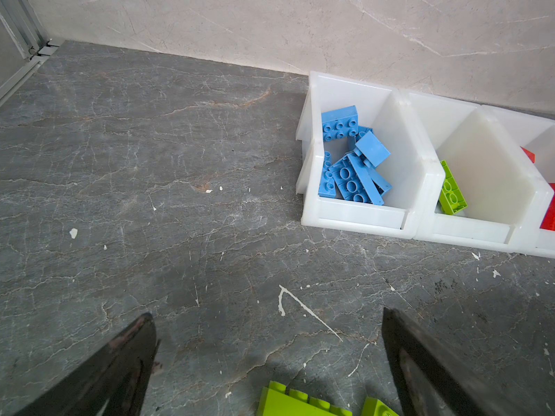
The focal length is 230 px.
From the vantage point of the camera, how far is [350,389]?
19.6 centimetres

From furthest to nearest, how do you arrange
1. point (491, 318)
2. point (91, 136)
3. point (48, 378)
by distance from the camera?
point (91, 136) > point (491, 318) > point (48, 378)

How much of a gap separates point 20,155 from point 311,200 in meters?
0.320

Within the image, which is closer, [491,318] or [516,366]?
[516,366]

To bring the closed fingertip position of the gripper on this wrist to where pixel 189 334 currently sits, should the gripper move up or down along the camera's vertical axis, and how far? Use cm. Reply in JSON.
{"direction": "down", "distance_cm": 5.0}

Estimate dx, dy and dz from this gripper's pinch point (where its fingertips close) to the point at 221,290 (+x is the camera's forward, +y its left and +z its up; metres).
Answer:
(0.119, 0.048, -0.023)

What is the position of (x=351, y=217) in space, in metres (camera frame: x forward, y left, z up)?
(0.235, -0.074, -0.008)

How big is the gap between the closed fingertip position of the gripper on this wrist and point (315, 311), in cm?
13.7

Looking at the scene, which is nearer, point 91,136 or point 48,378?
point 48,378

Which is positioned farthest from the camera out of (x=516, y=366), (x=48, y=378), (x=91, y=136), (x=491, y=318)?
(x=91, y=136)

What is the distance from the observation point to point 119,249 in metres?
0.218

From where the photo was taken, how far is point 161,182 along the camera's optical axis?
262 millimetres

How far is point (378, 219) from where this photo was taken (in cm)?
23.8

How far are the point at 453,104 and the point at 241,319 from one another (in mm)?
359

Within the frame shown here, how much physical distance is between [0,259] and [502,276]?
50.3 centimetres

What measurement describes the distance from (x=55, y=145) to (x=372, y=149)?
356 mm

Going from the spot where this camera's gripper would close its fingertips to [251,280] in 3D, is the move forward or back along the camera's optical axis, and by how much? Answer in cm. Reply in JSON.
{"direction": "forward", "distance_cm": 12.8}

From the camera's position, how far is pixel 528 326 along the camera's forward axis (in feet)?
0.825

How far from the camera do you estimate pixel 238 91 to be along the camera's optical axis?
0.373m

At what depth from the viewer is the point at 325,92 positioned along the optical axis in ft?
0.987

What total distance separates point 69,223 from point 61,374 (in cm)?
12.0

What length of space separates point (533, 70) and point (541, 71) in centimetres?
2.0

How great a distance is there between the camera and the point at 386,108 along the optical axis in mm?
302

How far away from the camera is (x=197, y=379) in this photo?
0.181 metres

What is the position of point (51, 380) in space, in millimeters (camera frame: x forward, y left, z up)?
(166, 159, -113)

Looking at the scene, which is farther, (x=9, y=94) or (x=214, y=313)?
(x=9, y=94)

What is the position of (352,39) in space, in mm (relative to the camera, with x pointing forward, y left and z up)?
(425, -139, 294)
